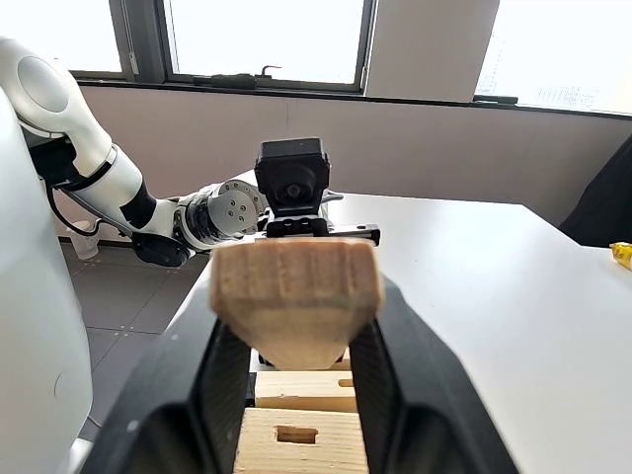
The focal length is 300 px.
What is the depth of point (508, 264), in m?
0.567
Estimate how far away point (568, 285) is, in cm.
51.9
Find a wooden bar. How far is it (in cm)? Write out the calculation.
Location: (296, 292)
Edge pixels: (210, 303), (380, 303)
Size in pixels = 380 - 210 = 170 px
True size ≈ 3.6 cm
Depth = focal length * true size / size in pixels = 300 * 3.6 / 170 = 6.4 cm
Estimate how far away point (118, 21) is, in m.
1.260
